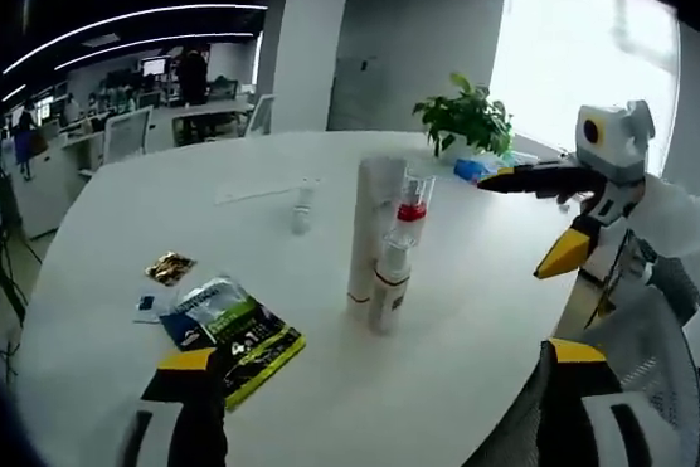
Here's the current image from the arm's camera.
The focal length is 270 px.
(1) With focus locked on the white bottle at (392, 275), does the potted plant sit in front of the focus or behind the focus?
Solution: behind the focus
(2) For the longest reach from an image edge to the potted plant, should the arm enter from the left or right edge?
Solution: left
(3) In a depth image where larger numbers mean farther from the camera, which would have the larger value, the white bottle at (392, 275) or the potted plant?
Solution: the potted plant
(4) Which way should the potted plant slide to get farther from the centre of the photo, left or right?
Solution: right
